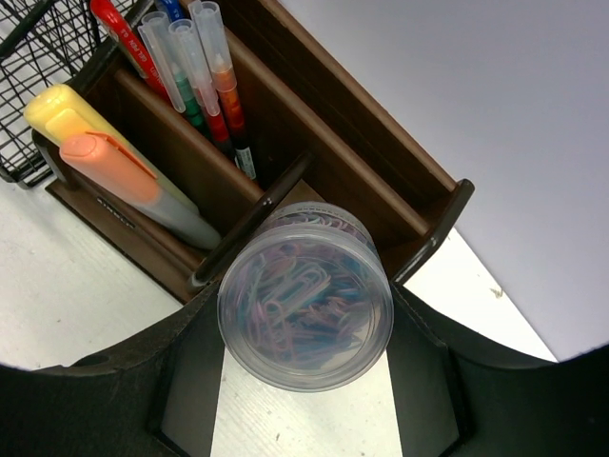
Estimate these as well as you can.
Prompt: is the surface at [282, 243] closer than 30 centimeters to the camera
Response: Yes

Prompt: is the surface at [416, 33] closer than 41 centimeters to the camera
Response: Yes

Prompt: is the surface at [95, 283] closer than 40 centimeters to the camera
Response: Yes

